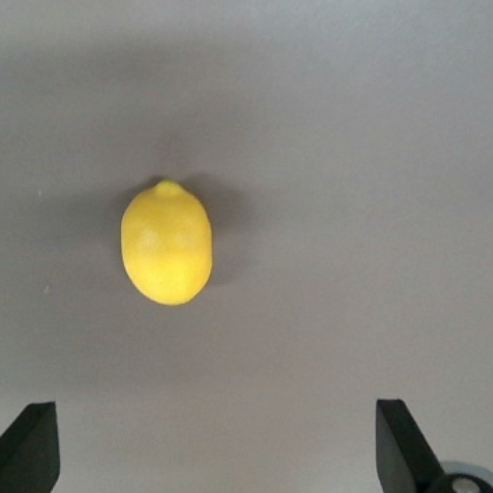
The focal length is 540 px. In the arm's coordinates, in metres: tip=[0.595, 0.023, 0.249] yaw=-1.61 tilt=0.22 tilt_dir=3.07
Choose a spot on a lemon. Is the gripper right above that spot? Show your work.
Lemon: pixel (167, 231)
Spot straight below the gripper: (236, 181)
Gap right in the image ≈ -0.045 m
Gap up in the image ≈ -0.020 m
Image right, in the arm's axes = (cos(yaw), sin(yaw)) = (cos(-1.61), sin(-1.61)) = (-0.039, -0.999)
Image up, in the arm's axes = (-sin(yaw), cos(yaw)) = (0.999, -0.039)
Move = gap right * image right + gap up * image up = -0.045 * (-0.039, -0.999) + (-0.020) * (0.999, -0.039) = (-0.018, 0.046) m
New position = tip + move = (0.595, 0.023) + (-0.018, 0.046) = (0.577, 0.069) m
Distance to move = sqrt((-0.018)^2 + 0.046^2) = 0.049 m
Lined up (within 0.02 m)? 0.049 >= 0.02, so no
